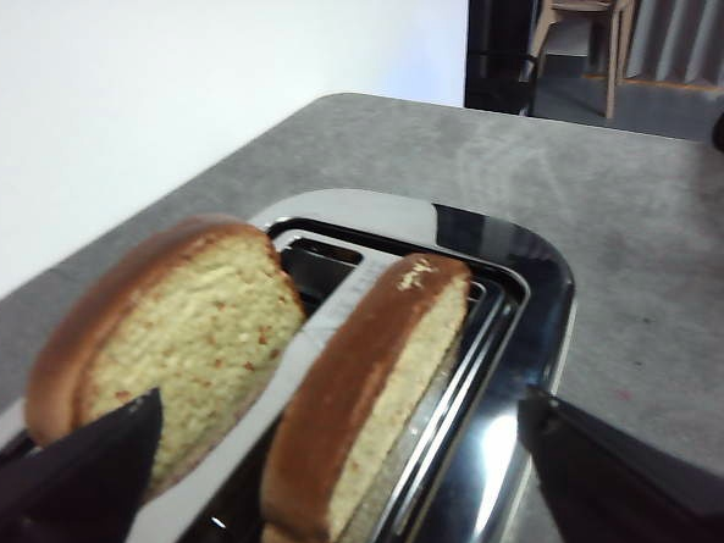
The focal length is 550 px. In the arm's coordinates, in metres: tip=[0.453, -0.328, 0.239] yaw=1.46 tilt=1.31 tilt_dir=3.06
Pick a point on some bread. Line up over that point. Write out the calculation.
Bread: at (364, 391)
Spot straight below the gripper: (341, 405)
Offset right in the image ≈ 0.005 m
Offset up in the image ≈ 0.003 m
Image right, in the arm's axes = (cos(yaw), sin(yaw)) = (cos(1.46), sin(1.46)) = (0.111, 0.994)
Image up, in the arm's axes = (-sin(yaw), cos(yaw)) = (-0.994, 0.111)
Move = offset right · image right + offset up · image up = 0.005 · (0.111, 0.994) + 0.003 · (-0.994, 0.111) = (-0.002, 0.005) m
Target = tip + move = (0.453, -0.328) + (-0.002, 0.005) = (0.451, -0.323) m
Length of the move = √((-0.002)² + 0.005²) = 0.005 m
Lined up before moving (within 0.02 m)? 0.005 < 0.02, so yes
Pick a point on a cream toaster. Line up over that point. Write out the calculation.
Cream toaster: at (517, 367)
Spot straight below the gripper: (341, 405)
Offset right in the image ≈ 0.054 m
Offset up in the image ≈ 0.043 m
Image right, in the arm's axes = (cos(yaw), sin(yaw)) = (cos(1.46), sin(1.46)) = (0.111, 0.994)
Image up, in the arm's axes = (-sin(yaw), cos(yaw)) = (-0.994, 0.111)
Move = offset right · image right + offset up · image up = 0.054 · (0.111, 0.994) + 0.043 · (-0.994, 0.111) = (-0.037, 0.058) m
Target = tip + move = (0.453, -0.328) + (-0.037, 0.058) = (0.416, -0.270) m
Length of the move = √((-0.037)² + 0.058²) = 0.069 m
Lined up before moving (within 0.02 m)? 0.069 ≥ 0.02, so no
